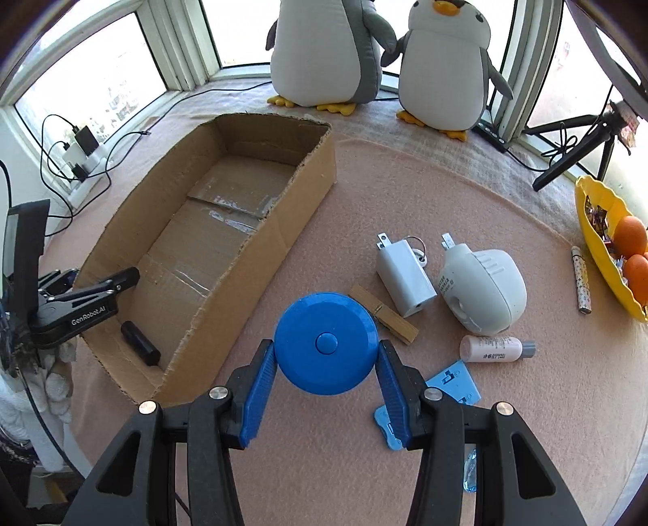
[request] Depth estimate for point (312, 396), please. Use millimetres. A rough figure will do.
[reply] 166
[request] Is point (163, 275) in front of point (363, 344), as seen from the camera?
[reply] No.
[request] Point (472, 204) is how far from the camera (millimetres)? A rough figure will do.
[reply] 222
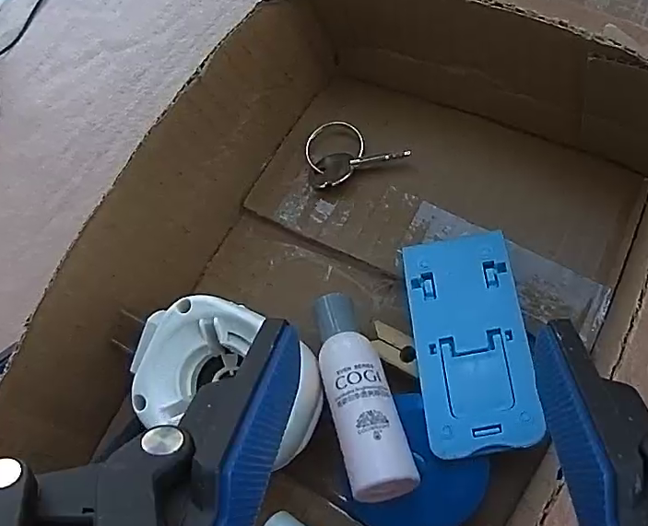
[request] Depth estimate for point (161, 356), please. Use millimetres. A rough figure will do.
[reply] 175
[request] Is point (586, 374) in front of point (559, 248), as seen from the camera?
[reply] Yes.
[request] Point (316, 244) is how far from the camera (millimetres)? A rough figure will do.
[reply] 230
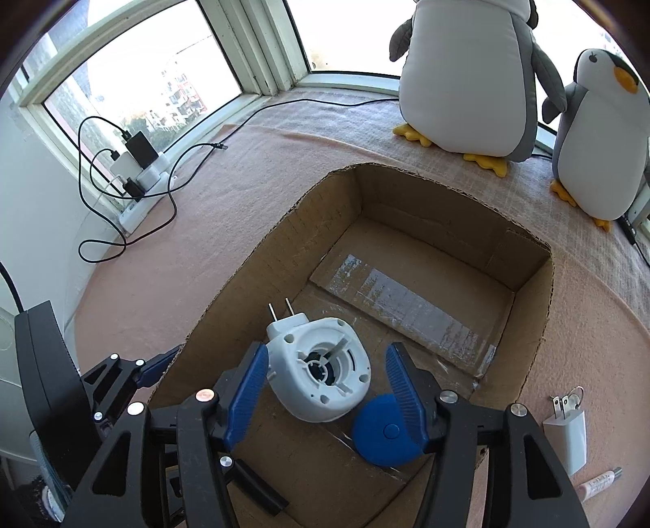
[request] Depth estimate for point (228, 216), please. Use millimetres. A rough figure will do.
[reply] 276
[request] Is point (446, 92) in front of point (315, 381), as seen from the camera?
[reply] No.
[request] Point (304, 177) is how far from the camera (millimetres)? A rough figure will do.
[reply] 273
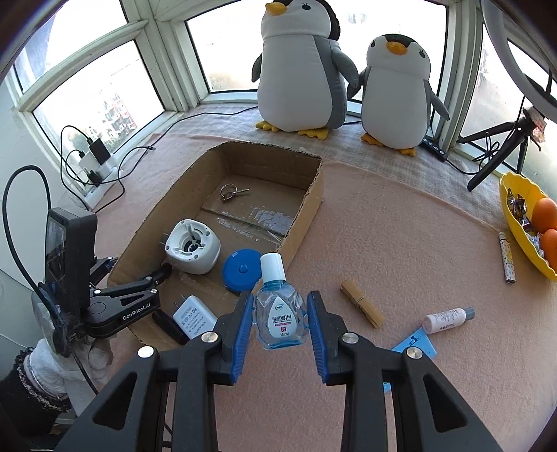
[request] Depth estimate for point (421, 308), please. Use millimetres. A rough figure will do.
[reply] 189
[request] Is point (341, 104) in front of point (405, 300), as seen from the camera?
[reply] No.
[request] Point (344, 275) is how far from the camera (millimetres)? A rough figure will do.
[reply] 224
